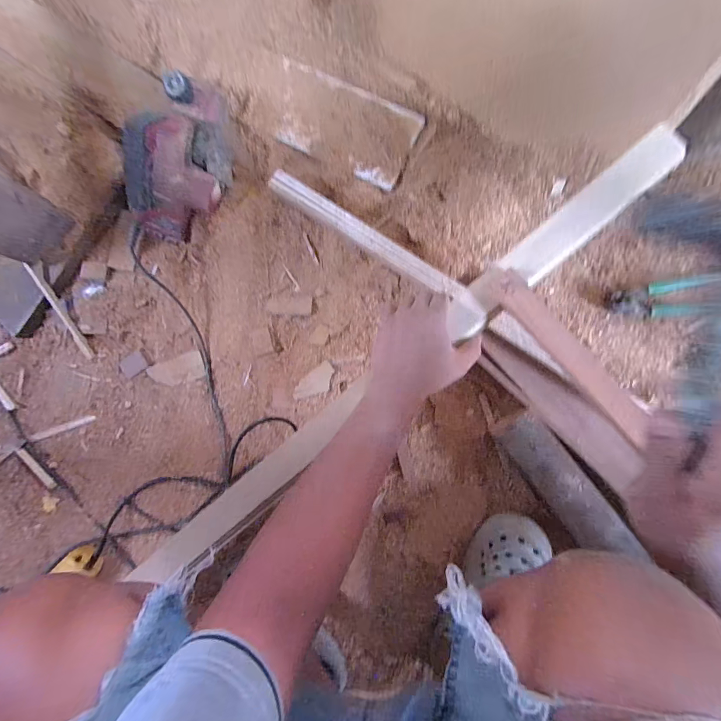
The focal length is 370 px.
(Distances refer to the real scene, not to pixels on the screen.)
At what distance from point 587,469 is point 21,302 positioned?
1.007 metres

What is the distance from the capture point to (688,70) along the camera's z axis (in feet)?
1.643

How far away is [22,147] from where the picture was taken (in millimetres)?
748

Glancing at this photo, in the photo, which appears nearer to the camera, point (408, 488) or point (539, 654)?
point (539, 654)

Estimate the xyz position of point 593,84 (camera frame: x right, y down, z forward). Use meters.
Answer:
(0.347, -0.410, 0.557)

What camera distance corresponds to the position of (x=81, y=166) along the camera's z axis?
0.691 metres

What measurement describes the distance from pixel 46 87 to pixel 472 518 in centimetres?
112.8

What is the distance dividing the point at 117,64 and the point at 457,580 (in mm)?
991

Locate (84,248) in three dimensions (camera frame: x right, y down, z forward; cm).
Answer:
(-51.6, -20.9, 70.0)

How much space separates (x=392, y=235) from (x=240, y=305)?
0.971 feet

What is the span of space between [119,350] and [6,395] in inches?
10.16

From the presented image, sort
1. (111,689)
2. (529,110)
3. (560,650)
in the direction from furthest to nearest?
(529,110) → (111,689) → (560,650)

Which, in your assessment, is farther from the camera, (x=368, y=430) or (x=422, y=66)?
(x=422, y=66)

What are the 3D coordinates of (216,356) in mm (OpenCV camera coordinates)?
(-262, -8, 683)

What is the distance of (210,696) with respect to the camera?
0.758ft

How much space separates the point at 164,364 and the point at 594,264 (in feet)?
2.534

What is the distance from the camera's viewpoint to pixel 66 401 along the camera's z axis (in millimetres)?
723

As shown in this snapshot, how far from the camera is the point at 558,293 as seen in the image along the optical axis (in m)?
0.607

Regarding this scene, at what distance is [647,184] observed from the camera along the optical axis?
1.526 ft

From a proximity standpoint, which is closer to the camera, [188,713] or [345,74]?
[188,713]

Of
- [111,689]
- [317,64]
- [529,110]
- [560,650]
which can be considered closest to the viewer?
[560,650]

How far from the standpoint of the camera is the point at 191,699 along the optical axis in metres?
0.228

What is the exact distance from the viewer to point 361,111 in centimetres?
63.6
